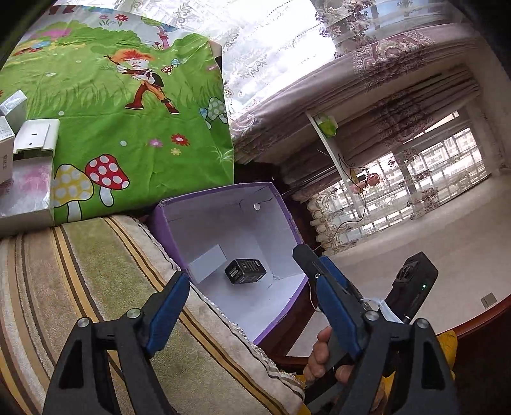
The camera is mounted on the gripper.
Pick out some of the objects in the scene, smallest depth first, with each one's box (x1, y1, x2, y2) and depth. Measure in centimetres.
1. white rectangular box: [189, 244, 227, 284], 30.8 cm
2. small black box: [225, 259, 266, 284], 38.2 cm
3. purple storage box: [147, 183, 307, 344], 38.8 cm

